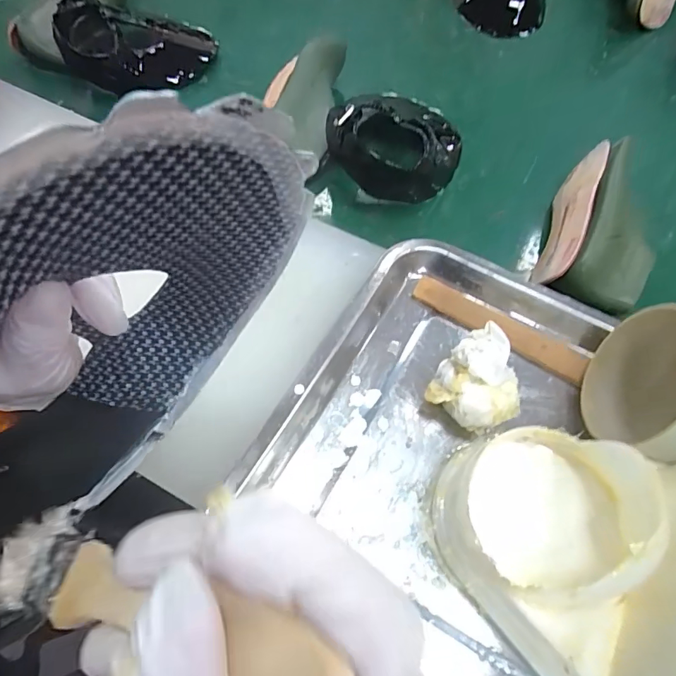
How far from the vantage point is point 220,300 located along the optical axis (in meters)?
0.221

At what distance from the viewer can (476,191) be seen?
19.41 inches

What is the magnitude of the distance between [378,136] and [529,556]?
45.9 centimetres

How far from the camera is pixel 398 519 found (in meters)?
0.283

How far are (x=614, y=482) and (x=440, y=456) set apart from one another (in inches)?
3.86

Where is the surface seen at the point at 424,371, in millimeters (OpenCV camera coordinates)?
(62, 24, 332)

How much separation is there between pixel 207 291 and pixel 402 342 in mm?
173

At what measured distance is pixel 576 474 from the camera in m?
0.266

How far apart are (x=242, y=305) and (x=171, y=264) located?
5.0 cm

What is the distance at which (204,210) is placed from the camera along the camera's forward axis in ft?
0.496

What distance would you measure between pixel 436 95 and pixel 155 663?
634 millimetres

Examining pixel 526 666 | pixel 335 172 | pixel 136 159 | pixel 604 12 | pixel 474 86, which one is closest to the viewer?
pixel 136 159

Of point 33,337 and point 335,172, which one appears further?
point 335,172

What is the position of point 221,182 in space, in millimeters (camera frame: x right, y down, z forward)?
(-35, -47, 140)

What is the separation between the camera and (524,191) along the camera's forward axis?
0.485 meters

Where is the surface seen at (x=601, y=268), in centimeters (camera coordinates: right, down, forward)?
(22.9, -6.0, 40.3)

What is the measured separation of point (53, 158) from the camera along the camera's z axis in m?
0.097

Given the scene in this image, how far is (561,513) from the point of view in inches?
9.99

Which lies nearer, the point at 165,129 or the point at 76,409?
the point at 165,129

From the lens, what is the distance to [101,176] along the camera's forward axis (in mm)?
111

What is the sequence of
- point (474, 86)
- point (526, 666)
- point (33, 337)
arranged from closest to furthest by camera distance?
1. point (33, 337)
2. point (526, 666)
3. point (474, 86)

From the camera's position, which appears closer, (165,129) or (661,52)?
(165,129)

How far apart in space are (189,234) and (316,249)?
0.228 metres
